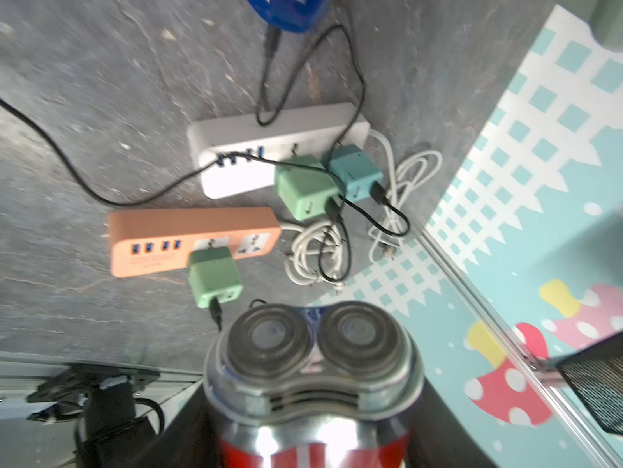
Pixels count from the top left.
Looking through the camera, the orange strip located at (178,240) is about 9.1 inches away.
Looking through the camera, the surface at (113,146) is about 6.9 inches away.
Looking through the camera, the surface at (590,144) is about 14.9 inches away.
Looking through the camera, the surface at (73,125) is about 6.1 inches away.
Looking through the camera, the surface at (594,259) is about 17.6 inches away.
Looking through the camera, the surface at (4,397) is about 12.4 inches away.
